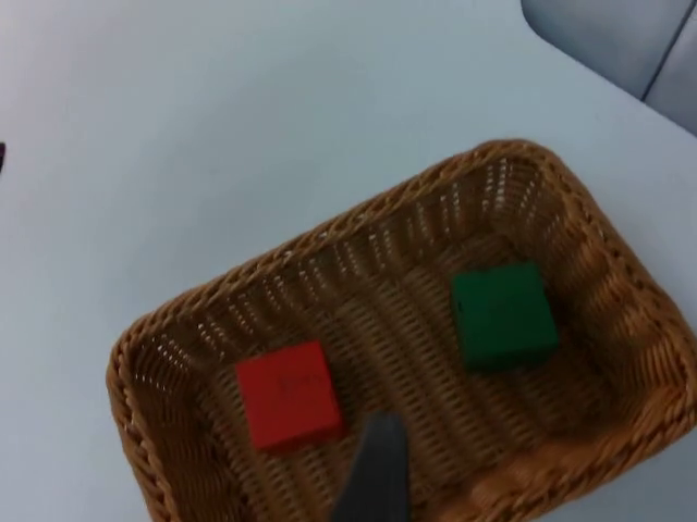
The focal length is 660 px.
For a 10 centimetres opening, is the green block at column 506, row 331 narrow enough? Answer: Yes.
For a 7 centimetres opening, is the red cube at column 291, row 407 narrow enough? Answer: Yes.
